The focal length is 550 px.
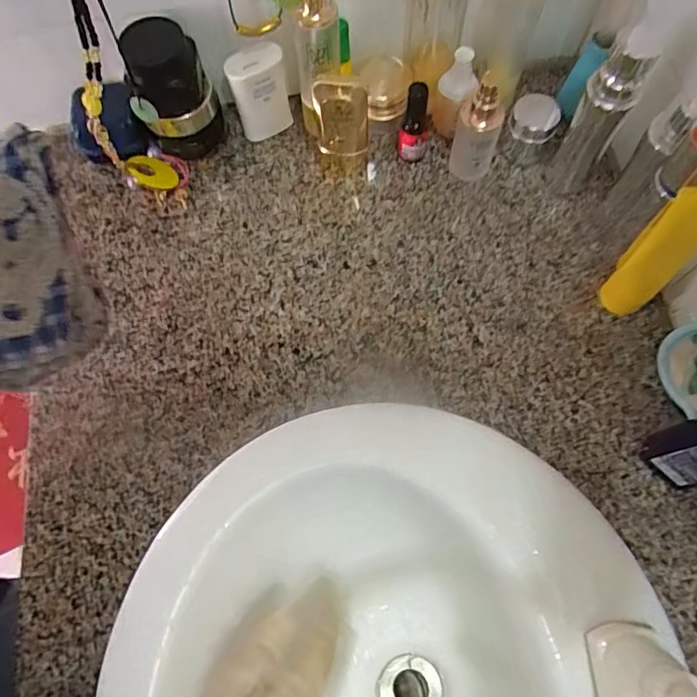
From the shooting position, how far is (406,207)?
1.844 ft

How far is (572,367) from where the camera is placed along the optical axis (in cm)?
49.9

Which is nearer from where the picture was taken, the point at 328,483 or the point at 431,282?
the point at 328,483

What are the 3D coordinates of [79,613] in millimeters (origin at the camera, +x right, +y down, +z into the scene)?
(-217, 214, 439)

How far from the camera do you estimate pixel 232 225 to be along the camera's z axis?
0.561 m

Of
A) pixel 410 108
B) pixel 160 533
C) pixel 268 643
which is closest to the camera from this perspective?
pixel 268 643

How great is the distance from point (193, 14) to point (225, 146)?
0.125 meters

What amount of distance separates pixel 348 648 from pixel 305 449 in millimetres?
168

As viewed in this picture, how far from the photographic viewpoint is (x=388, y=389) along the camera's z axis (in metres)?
0.497

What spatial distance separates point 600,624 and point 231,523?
0.975 ft

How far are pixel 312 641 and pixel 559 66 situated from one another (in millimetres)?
643

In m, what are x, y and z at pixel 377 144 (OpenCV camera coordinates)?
(0.031, -0.220, 0.590)

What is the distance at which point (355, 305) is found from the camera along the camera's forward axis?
20.80 inches

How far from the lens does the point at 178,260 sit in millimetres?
547

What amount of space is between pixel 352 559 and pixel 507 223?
36.6 cm

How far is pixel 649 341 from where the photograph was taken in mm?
506

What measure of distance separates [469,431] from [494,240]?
0.202 meters

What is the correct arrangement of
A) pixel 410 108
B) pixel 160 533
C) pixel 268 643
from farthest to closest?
pixel 410 108, pixel 160 533, pixel 268 643

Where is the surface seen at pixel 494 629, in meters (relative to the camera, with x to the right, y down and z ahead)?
(0.143, 0.274, 0.531)

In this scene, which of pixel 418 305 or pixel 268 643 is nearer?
pixel 268 643

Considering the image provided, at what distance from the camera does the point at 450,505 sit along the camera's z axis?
0.457 metres

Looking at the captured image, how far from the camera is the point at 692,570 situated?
17.25 inches

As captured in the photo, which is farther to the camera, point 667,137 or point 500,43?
point 500,43
